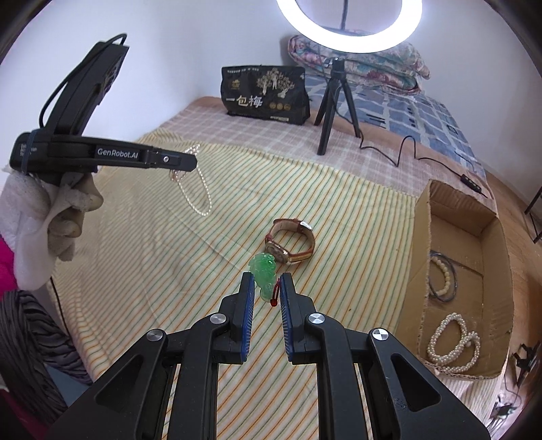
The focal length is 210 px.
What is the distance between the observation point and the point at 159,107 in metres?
0.50

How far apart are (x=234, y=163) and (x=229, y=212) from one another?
0.391 feet

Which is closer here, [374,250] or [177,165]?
[177,165]

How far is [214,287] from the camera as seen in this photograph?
230 millimetres

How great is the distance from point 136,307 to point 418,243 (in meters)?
0.37

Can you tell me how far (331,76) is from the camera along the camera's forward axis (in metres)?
0.31

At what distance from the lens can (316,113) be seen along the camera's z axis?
1.658ft

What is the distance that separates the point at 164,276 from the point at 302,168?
0.909 feet

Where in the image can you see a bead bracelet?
[442, 279]

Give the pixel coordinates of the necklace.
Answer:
(198, 189)

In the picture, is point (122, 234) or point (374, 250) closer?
point (374, 250)

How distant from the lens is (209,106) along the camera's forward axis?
0.58 meters

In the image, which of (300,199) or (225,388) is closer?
(225,388)

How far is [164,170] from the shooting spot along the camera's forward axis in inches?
14.75

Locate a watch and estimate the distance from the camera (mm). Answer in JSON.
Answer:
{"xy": [290, 242], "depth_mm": 261}

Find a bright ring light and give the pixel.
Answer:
(349, 26)

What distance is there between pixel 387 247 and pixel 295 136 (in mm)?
303

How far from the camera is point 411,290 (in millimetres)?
186

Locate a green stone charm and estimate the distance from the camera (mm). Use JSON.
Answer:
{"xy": [263, 270], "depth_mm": 133}

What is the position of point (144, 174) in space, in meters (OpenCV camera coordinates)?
(-0.254, -0.105, 0.373)

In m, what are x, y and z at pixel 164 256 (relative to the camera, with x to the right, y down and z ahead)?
(-0.139, 0.043, 0.258)

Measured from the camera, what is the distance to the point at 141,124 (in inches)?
18.73

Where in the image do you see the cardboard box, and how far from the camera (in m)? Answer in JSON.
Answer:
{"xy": [423, 237], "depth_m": 0.199}
